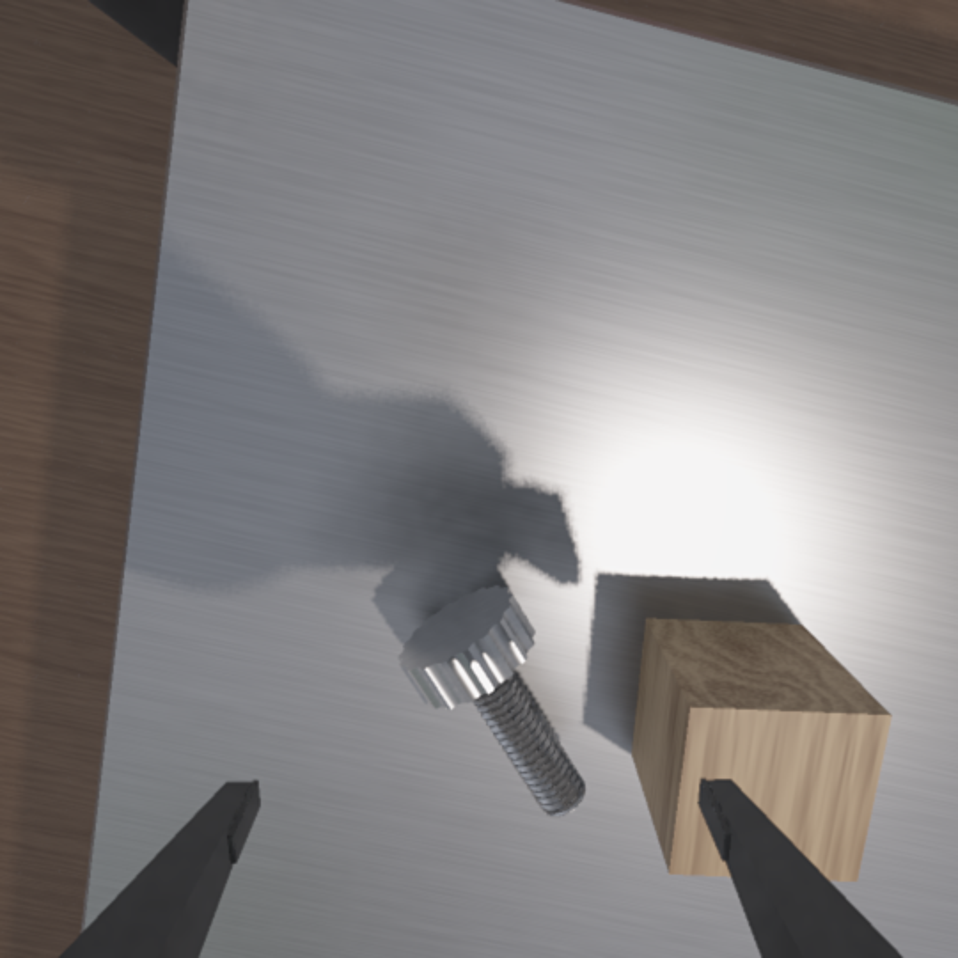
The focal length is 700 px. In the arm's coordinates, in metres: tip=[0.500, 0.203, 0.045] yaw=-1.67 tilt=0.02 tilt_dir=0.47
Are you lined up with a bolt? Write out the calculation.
Bolt: at (472, 666)
Where the gripper would land: (481, 682)
Gap right in the image ≈ -0.002 m
Gap up in the image ≈ 0.013 m
Image right, in the arm's axes = (cos(yaw), sin(yaw)) = (cos(-1.67), sin(-1.67)) = (-0.099, -0.995)
Image up, in the arm's axes = (-sin(yaw), cos(yaw)) = (0.995, -0.099)
Move = gap right * image right + gap up * image up = -0.002 * (-0.099, -0.995) + 0.013 * (0.995, -0.099) = (0.013, 0.001) m
Goal = tip + move = (0.500, 0.203) + (0.013, 0.001) = (0.513, 0.204) m
Distance to move = sqrt(0.013^2 + 0.001^2) = 0.013 m
Lined up (within 0.02 m)? 0.013 < 0.02, so yes
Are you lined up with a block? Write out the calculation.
Block: at (756, 737)
Where the gripper would land: (481, 682)
Gap right in the image ≈ 0.068 m
Gap up in the image ≈ 0.000 m
Image right, in the arm's axes = (cos(yaw), sin(yaw)) = (cos(-1.67), sin(-1.67)) = (-0.099, -0.995)
Image up, in the arm's axes = (-sin(yaw), cos(yaw)) = (0.995, -0.099)
Move = gap right * image right + gap up * image up = 0.068 * (-0.099, -0.995) + 0.000 * (0.995, -0.099) = (-0.007, -0.068) m
Goal = tip + move = (0.500, 0.203) + (-0.007, -0.068) = (0.493, 0.135) m
Distance to move = sqrt((-0.007)^2 + (-0.068)^2) = 0.068 m
Lined up (within 0.02 m)? 0.068 >= 0.02, so no
